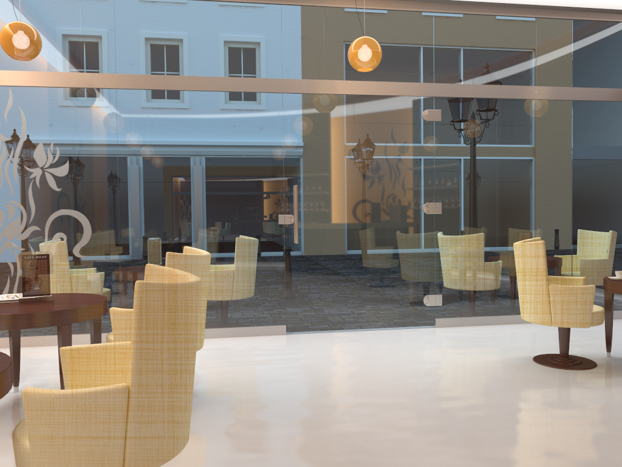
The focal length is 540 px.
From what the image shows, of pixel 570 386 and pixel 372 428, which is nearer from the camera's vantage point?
pixel 372 428

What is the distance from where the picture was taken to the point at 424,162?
19.0 feet

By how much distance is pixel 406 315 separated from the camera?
19.1 ft

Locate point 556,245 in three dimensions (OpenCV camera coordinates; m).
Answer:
(2.77, 0.14, 6.08)

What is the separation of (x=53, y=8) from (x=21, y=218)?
2.04 m

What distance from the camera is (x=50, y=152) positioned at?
5194 millimetres

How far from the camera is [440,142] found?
5828 mm

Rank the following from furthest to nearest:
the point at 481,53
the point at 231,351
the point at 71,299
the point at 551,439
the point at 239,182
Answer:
the point at 481,53 > the point at 239,182 > the point at 231,351 > the point at 71,299 > the point at 551,439

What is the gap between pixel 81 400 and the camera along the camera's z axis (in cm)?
171

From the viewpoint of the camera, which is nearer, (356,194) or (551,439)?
(551,439)

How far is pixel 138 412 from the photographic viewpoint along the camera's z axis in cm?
179

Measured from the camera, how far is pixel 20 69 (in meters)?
5.13

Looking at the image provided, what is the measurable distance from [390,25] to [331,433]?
14.2 feet

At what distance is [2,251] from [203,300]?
9.09ft

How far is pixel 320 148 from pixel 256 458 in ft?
11.6

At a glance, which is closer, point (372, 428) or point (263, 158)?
point (372, 428)

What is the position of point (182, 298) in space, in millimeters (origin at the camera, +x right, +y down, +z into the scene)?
(-450, 229, 1887)

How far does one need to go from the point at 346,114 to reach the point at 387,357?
254 cm

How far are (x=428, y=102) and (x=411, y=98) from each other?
0.20m

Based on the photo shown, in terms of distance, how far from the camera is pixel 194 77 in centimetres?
538

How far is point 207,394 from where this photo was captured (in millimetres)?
3737

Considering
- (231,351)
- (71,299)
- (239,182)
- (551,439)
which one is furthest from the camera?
(239,182)

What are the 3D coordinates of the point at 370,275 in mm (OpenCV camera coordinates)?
(631, 450, 5741)
